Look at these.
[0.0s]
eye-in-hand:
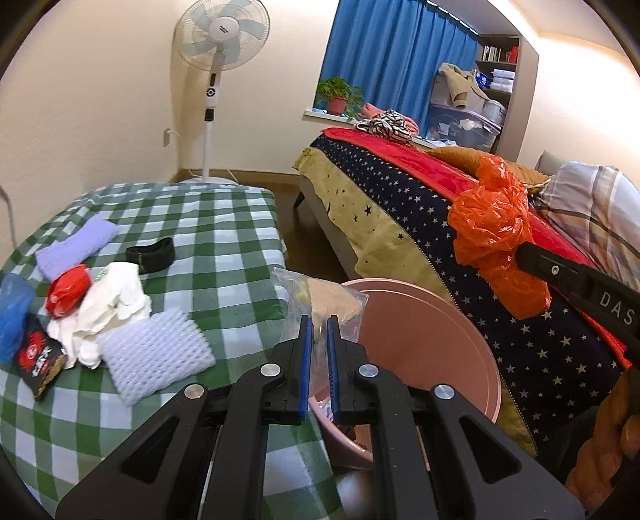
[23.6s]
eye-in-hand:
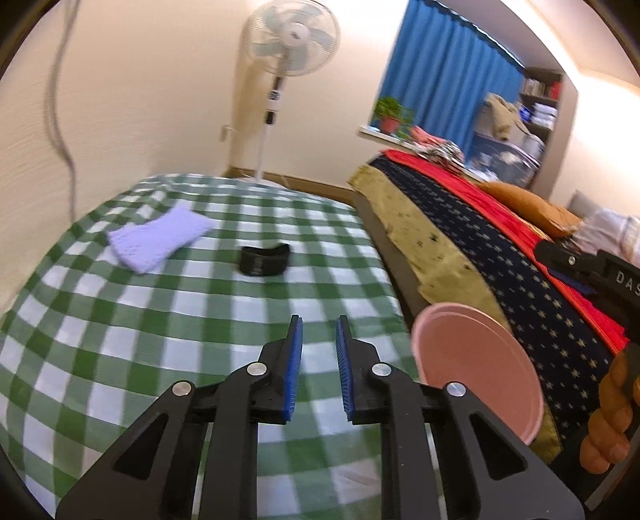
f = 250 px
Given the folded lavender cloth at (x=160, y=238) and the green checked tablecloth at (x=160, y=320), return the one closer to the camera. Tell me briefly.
The green checked tablecloth, by the look of it.
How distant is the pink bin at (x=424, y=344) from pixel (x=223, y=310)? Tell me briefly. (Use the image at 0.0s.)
11.3 in or so.
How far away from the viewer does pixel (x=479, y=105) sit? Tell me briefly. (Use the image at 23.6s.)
Approximately 68.2 in.
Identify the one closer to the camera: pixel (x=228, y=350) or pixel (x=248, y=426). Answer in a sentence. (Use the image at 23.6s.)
The nearer one is pixel (x=248, y=426).
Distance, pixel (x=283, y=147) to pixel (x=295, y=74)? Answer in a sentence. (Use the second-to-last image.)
My estimate is 18.9 in.
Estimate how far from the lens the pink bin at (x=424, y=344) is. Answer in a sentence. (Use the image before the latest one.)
I'd say 13.3 in.
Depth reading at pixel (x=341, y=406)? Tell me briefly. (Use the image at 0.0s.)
2.7 in or so.
